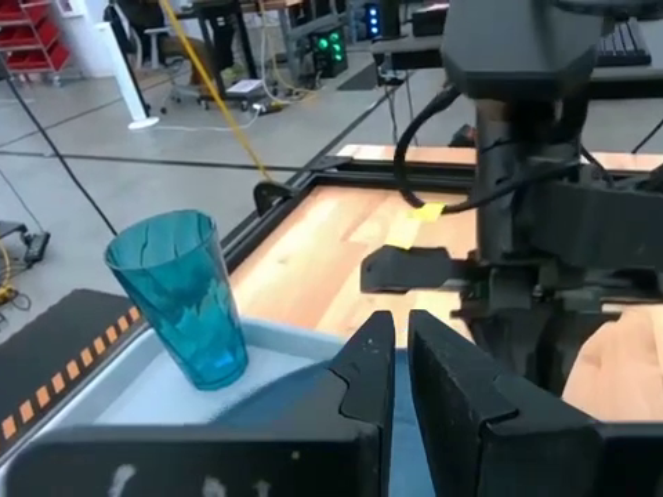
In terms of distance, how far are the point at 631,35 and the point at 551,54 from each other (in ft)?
3.68

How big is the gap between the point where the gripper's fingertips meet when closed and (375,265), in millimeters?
113

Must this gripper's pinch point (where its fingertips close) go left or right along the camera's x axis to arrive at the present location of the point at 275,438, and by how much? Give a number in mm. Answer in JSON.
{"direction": "left", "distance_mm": 23}

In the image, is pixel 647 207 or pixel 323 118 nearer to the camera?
pixel 647 207

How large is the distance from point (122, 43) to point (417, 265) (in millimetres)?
4779

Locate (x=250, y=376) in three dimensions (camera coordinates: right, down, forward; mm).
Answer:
(-80, 128, 453)

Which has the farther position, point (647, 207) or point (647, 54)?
point (647, 54)

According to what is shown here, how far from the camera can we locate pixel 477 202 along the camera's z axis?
248mm

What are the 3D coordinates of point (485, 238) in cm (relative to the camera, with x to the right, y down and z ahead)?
(8.3, -0.6, 23.6)

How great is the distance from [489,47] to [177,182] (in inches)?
127.78

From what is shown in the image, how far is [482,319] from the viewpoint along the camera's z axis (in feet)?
0.75

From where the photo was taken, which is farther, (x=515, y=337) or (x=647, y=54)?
(x=647, y=54)

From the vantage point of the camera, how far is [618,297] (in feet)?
0.75

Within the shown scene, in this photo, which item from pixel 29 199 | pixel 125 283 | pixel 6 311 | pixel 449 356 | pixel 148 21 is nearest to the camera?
pixel 449 356

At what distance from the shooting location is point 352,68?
5.11 m

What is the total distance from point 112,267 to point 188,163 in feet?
10.84

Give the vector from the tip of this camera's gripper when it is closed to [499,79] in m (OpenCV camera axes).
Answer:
(0.048, -0.087, 0.063)

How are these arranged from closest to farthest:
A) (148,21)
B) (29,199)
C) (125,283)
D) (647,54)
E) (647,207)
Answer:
1. (647,207)
2. (125,283)
3. (647,54)
4. (29,199)
5. (148,21)

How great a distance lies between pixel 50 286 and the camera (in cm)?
237.2

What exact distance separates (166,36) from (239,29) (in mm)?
798

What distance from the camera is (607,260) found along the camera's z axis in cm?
17.4

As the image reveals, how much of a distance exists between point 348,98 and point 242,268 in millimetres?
3878

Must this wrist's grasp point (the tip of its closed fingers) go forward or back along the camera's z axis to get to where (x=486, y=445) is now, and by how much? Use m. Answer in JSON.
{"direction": "back", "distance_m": 0.050}

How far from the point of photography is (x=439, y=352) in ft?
0.26

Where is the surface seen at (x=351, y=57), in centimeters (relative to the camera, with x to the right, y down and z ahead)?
(25.7, -236.7, 553.6)

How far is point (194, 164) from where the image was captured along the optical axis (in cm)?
342.2

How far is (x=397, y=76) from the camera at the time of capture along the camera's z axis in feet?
3.69
